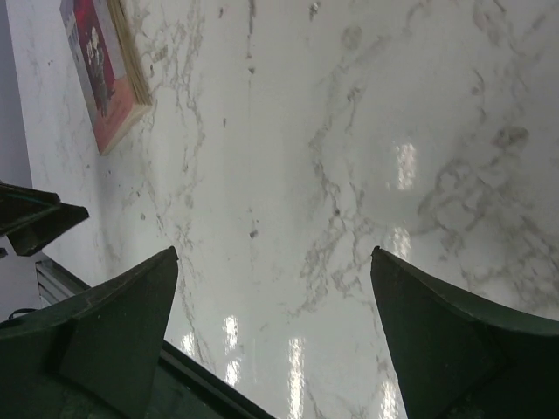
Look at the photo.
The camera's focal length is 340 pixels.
Relative to point 14,239, point 87,67 is further back by 2.1 inches.
Relative to point 31,341, point 497,295 is further back by 3.8 inches.
Relative to point 479,277, point 258,339 is further back by 4.5 inches.
